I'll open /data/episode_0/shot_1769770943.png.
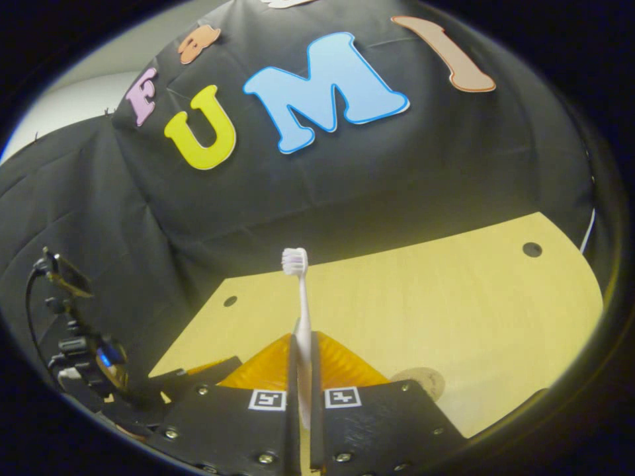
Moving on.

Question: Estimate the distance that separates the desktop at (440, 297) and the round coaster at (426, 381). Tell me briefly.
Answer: That's roughly 18.9 centimeters.

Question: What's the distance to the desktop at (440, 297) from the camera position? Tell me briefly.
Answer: Close to 34.0 centimeters.

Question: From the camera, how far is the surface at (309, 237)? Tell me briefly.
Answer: 66.3 centimeters from the camera.

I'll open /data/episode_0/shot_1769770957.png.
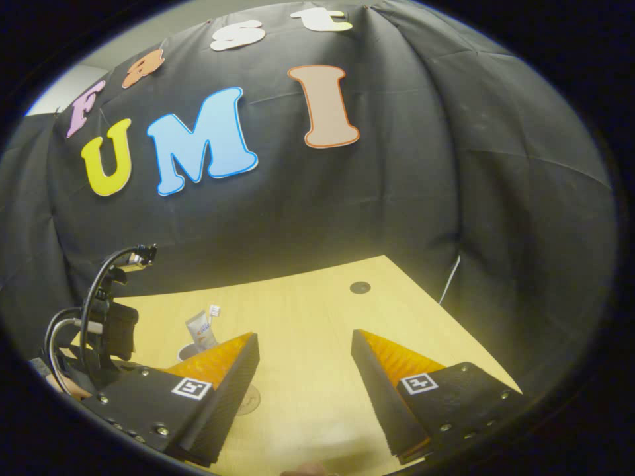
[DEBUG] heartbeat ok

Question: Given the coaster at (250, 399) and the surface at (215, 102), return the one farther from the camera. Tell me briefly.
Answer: I'd go with the surface at (215, 102).

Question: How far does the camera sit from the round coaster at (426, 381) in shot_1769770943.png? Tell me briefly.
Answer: I'd say 19.5 centimeters.

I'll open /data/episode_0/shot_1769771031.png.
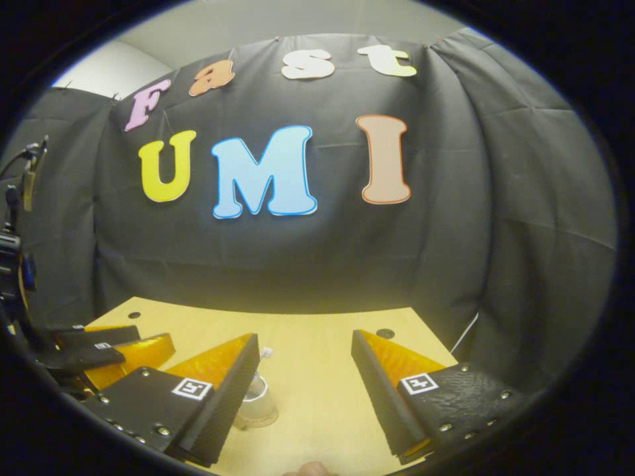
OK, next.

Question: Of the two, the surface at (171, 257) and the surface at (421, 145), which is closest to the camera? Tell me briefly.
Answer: Looks like the surface at (421, 145).

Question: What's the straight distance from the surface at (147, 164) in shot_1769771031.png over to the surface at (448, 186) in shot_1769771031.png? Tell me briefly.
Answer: Looks like 114.7 centimeters.

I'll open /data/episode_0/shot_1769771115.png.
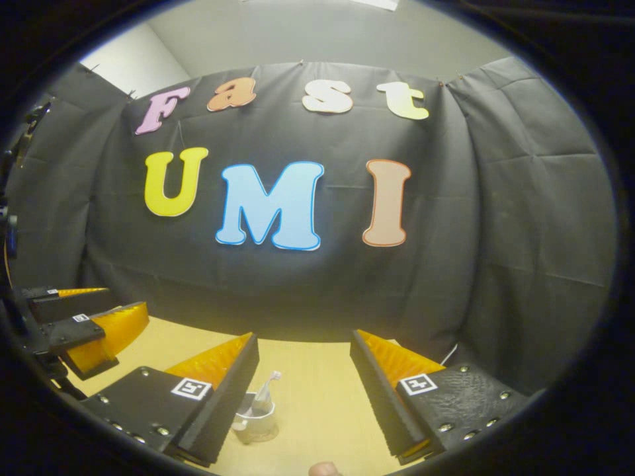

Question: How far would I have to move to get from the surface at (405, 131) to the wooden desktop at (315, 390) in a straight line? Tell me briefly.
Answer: About 99.9 centimeters apart.

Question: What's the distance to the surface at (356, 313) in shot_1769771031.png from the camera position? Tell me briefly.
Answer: Roughly 65.9 centimeters from the viewpoint.

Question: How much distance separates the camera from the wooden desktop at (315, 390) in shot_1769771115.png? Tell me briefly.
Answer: Approximately 38.8 centimeters.

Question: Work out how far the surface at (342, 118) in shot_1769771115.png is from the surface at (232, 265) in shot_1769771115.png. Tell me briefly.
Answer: Looks like 73.6 centimeters.

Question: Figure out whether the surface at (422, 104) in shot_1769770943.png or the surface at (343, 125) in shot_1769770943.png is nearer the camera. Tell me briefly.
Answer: Closer: the surface at (422, 104) in shot_1769770943.png

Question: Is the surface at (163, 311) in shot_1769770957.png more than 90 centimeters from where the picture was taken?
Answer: No.

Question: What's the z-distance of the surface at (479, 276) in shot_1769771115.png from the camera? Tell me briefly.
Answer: Somewhere near 59.5 centimeters.

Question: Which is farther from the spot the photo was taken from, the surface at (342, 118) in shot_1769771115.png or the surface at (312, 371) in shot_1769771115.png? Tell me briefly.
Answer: The surface at (342, 118) in shot_1769771115.png, it's more distant.

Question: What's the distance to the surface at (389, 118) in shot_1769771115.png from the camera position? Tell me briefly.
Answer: I'd estimate 69.4 centimeters.

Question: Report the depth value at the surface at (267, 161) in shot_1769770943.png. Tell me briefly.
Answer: Its depth is about 57.0 centimeters.

